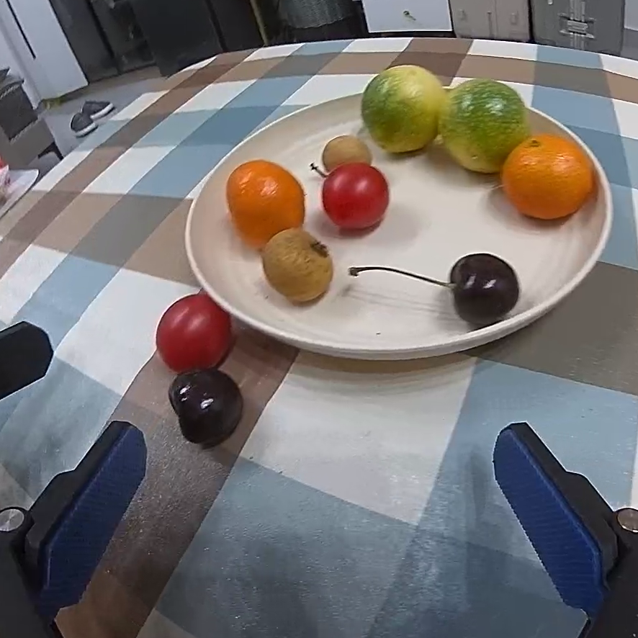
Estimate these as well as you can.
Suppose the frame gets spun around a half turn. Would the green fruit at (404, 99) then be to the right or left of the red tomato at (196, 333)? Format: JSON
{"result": "left"}
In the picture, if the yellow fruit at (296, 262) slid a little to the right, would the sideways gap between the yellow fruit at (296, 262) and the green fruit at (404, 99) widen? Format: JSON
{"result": "no"}
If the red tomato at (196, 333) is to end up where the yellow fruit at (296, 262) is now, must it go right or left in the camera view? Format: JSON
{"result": "right"}
